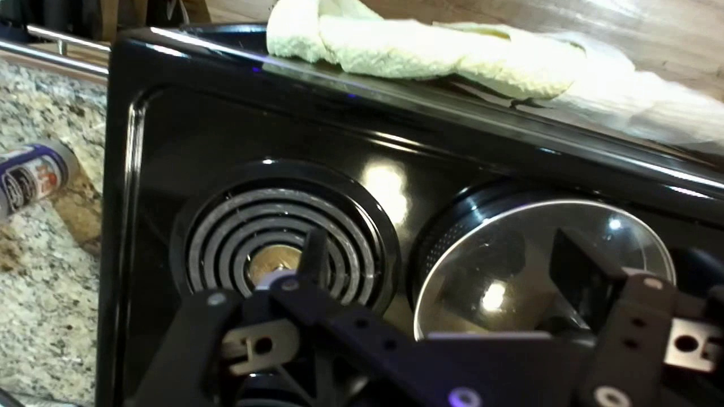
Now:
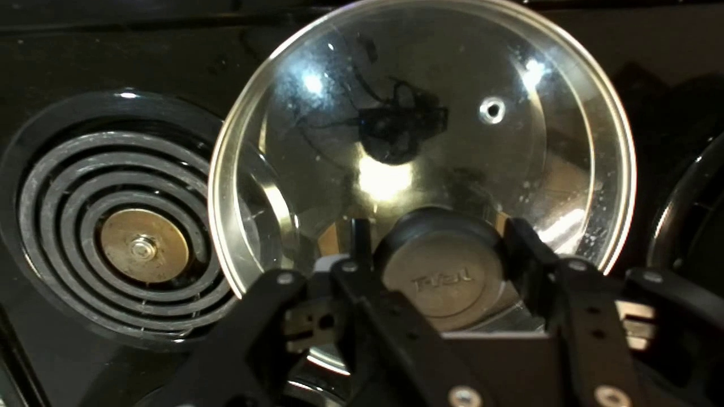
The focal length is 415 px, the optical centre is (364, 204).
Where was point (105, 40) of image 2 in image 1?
[325, 132]
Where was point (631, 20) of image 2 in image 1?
[662, 225]
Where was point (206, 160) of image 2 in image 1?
[360, 231]
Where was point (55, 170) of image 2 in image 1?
[246, 204]
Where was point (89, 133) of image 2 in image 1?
[286, 188]
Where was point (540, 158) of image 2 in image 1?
hidden
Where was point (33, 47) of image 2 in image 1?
[273, 120]
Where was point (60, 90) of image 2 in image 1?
[275, 152]
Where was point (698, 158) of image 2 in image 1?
hidden
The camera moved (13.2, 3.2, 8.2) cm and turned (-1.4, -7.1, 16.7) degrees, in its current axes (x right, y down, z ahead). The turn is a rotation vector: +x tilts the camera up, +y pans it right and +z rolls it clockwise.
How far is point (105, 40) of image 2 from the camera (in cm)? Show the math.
Same point in image 1: (325, 132)
Lens distortion: small
Without the rotation = (325, 132) rotated by (1.4, 7.1, -16.7) degrees = (355, 129)
Shift in x = 355 - 105 = 250 px
Pixels from centre = 355 - 364 = -9 px
Depth = (focal length * move right - pixels from centre * move ahead) / shift = (415 * 13.2 - (-9) * 8.2) / 250 = (5478 - (-73.8)) / 250 = 5551.8 / 250 = 22.2 cm
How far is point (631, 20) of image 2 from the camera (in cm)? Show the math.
Same point in image 1: (662, 225)
Lens distortion: small
Without the rotation = (662, 225) rotated by (1.4, 7.1, -16.7) degrees = (739, 113)
Shift in x = 739 - 631 = 108 px
Pixels from centre = 739 - 364 = 375 px
Depth = (focal length * move right - pixels from centre * move ahead) / shift = (415 * 13.2 - 375 * 8.2) / 108 = (5478 - 3075) / 108 = 2403 / 108 = 22.2 cm
